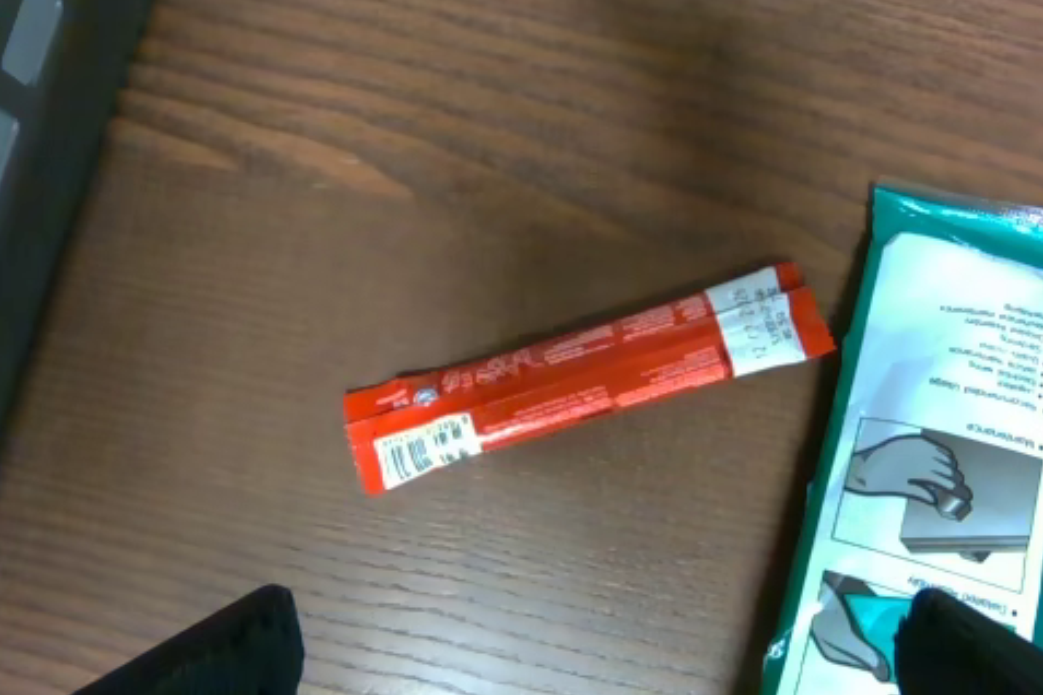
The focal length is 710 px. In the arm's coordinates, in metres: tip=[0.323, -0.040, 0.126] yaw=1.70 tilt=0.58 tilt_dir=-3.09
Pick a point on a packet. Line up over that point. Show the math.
Packet: at (1026, 440)
Where the gripper would land: (567, 532)
Error right in the picture ≈ 0.130 m
Error up in the picture ≈ 0.030 m
Picture right, in the arm's axes = (cos(yaw), sin(yaw)) = (cos(1.70), sin(1.70)) = (-0.129, 0.992)
Picture up, in the arm's axes = (-sin(yaw), cos(yaw)) = (-0.992, -0.129)
Move = error right × picture right + error up × picture up = 0.130 × (-0.129, 0.992) + 0.030 × (-0.992, -0.129) = (-0.047, 0.125) m
Goal = tip + move = (0.323, -0.040) + (-0.047, 0.125) = (0.276, 0.085) m
Distance to move = √((-0.047)² + 0.125²) = 0.134 m
Lined up before the move (within 0.02 m)? 0.134 ≥ 0.02, so no
